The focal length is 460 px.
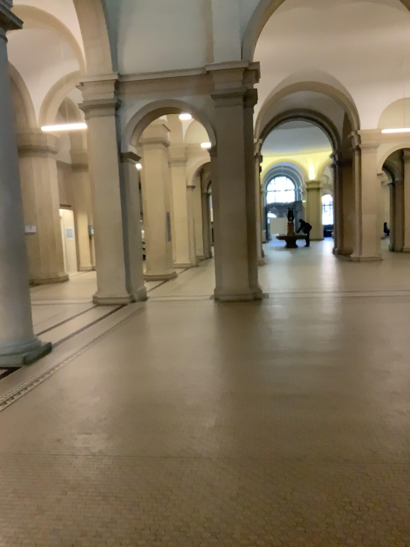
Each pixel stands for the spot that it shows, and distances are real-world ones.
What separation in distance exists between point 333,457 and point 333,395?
1.10 meters

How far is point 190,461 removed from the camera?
3016 millimetres

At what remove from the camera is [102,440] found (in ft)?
11.0

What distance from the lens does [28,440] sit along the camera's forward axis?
11.2 ft

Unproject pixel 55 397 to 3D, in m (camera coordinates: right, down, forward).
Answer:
(-1.38, 1.20, 4.24)

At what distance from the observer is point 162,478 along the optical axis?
283 centimetres

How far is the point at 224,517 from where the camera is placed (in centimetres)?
245

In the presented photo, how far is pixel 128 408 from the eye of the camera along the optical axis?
154 inches

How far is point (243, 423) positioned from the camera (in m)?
3.56

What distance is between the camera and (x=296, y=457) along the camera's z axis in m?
3.01

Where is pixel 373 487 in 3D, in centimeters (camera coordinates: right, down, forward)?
(99, 128, 266)

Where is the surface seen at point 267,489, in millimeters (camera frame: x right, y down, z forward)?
(367, 1296, 2674)

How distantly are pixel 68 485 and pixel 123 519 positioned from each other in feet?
1.71

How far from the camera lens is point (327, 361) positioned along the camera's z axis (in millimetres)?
4945
